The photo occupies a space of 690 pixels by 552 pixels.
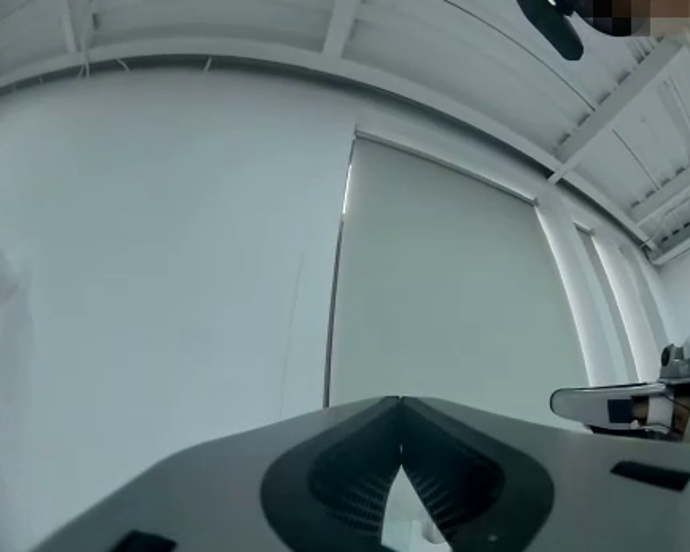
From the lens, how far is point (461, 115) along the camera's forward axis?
3.904 feet

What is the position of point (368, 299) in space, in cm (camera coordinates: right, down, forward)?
(8.0, 8.6, 85.5)

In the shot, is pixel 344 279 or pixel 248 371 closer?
pixel 248 371

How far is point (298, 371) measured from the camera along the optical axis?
0.560 m

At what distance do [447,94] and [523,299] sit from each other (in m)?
1.377

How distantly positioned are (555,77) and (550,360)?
71.67 inches

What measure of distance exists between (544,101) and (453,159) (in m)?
0.847

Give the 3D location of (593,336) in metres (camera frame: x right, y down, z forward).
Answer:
(1.445, 0.376, 0.915)

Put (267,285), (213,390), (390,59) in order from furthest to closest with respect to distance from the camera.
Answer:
1. (390,59)
2. (267,285)
3. (213,390)

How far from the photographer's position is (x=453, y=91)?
3.961ft

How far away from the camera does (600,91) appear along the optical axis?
0.823 meters

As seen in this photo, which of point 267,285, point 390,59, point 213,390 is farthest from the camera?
point 390,59

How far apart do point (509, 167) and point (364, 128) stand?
1033mm

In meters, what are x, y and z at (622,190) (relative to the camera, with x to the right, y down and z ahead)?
(2.796, -0.945, 1.357)

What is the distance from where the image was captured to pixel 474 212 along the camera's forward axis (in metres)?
1.238

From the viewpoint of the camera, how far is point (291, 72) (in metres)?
1.258

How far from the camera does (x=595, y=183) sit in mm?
1424

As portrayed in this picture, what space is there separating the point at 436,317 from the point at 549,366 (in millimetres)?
694

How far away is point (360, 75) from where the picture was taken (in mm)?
1110

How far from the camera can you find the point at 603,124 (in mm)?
901

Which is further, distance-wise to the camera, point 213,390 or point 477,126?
point 477,126

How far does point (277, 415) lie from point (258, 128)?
105.0 cm
